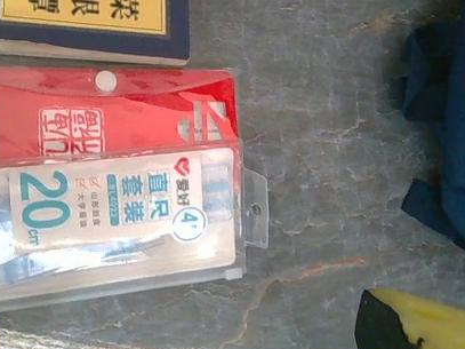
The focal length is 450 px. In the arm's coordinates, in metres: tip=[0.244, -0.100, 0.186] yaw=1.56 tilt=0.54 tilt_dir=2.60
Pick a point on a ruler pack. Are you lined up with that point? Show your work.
Ruler pack: pixel (37, 225)
Going straight down, the gripper lands at: (91, 213)
Offset right in the picture ≈ -0.029 m
Offset up in the picture ≈ -0.005 m
Picture right, in the arm's axes = (cos(yaw), sin(yaw)) = (cos(1.56), sin(1.56)) = (0.011, 1.000)
Picture up, in the arm's axes = (-sin(yaw), cos(yaw)) = (-1.000, 0.011)
Move = offset right × picture right + offset up × picture up = -0.029 × (0.011, 1.000) + (-0.005) × (-1.000, 0.011) = (0.005, -0.029) m
Goal = tip + move = (0.244, -0.100) + (0.005, -0.029) = (0.249, -0.129) m
Length of the move = √(0.005² + (-0.029)²) = 0.029 m
Lined up (within 0.02 m)? 0.029 ≥ 0.02, so no
